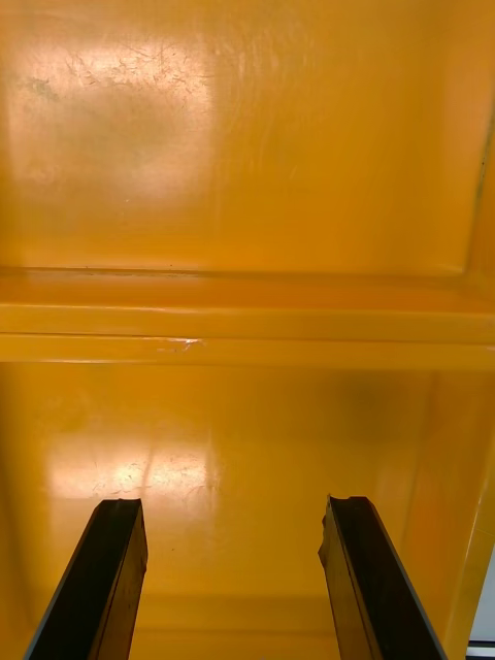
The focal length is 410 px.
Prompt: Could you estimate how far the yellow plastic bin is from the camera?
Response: 244 millimeters

